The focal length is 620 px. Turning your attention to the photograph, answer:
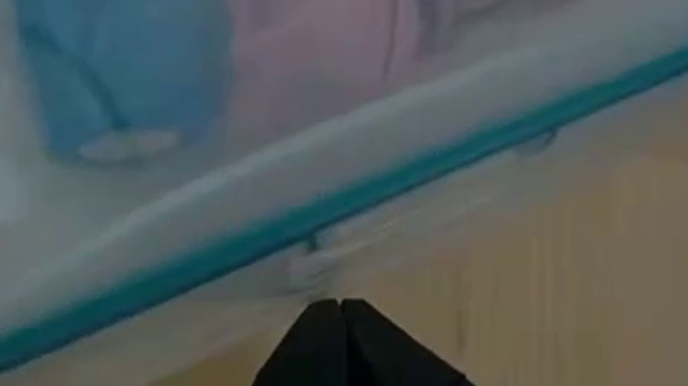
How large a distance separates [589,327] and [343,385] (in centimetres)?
12.9

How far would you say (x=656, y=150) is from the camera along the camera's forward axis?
20.0 cm

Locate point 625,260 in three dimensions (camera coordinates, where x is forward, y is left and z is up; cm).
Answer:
(18.9, -8.2, -2.0)

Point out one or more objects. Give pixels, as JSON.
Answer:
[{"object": "blue bandage", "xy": [111, 25]}]

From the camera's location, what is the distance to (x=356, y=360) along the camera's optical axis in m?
0.082

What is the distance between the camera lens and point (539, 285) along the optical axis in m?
0.180

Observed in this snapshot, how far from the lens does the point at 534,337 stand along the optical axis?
17.6 centimetres

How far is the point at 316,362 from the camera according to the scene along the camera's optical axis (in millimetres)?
78

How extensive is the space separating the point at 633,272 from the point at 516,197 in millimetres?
42

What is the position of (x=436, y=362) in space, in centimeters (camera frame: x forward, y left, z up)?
(8.0, -1.2, -2.2)

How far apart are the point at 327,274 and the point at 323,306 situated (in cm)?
6.3

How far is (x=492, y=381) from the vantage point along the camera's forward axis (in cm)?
17.0

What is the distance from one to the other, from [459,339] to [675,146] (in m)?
0.095

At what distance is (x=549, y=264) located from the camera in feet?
0.597

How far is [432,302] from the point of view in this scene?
170 mm
